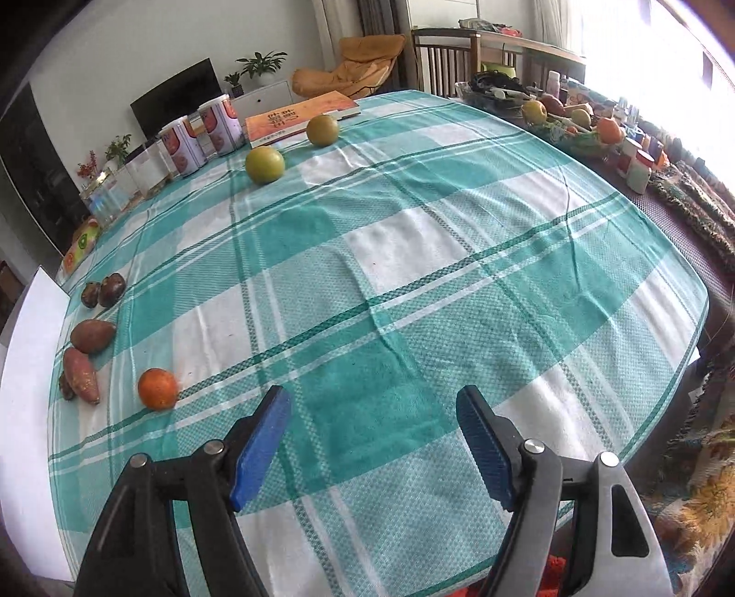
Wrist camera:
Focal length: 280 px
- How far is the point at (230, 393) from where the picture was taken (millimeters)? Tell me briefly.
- The depth of the point at (230, 393) is 166 millimeters.
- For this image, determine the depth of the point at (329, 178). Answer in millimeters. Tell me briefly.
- The point at (329, 178) is at a depth of 289 millimeters.
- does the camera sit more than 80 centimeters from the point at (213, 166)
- No.
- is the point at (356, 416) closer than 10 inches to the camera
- Yes.
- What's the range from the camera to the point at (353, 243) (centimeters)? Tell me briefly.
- In this image, the depth of the point at (353, 243) is roughly 22.4 centimeters.
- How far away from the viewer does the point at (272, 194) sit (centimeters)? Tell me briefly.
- The depth of the point at (272, 194) is 29.2 centimeters.
